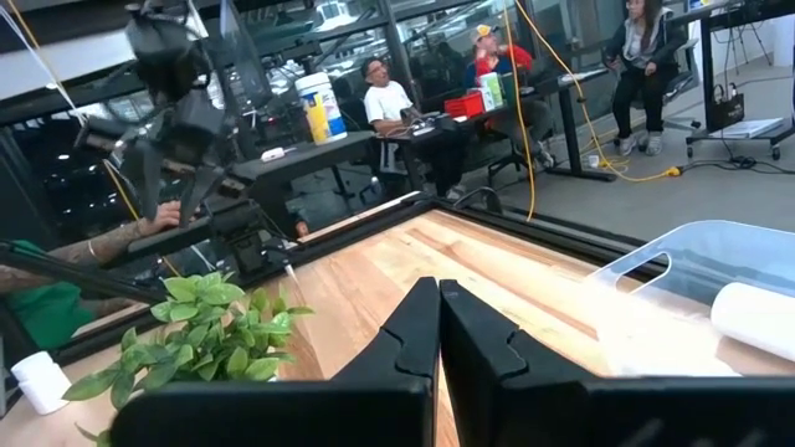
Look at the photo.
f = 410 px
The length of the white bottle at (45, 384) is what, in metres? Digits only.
0.075
